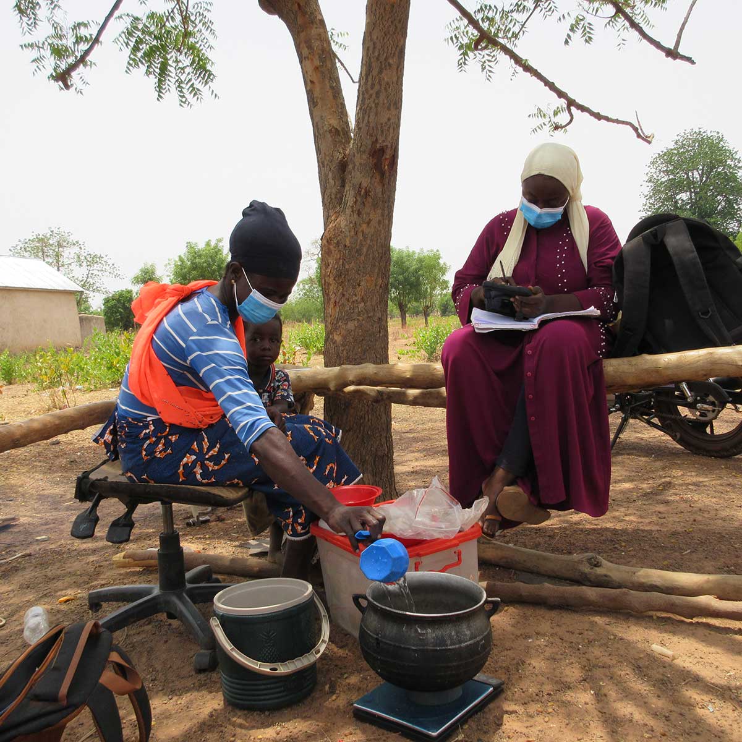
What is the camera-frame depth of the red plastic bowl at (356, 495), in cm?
280.7
